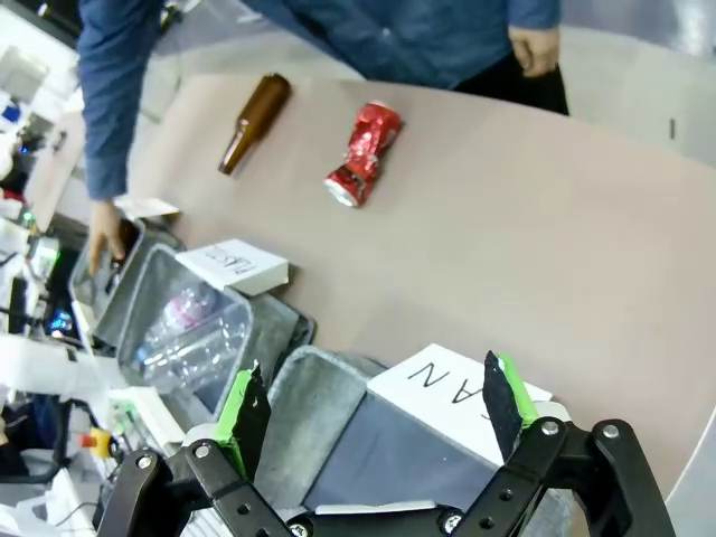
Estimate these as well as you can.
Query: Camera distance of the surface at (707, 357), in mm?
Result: roughly 263 millimetres
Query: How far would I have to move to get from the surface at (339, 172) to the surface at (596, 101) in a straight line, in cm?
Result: roughly 128.9 centimetres
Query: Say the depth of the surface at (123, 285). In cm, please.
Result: roughly 60.4 centimetres
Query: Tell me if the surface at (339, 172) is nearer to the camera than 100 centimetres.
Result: yep
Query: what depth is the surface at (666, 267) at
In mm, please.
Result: roughly 307 millimetres
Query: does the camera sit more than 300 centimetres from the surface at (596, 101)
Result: nope
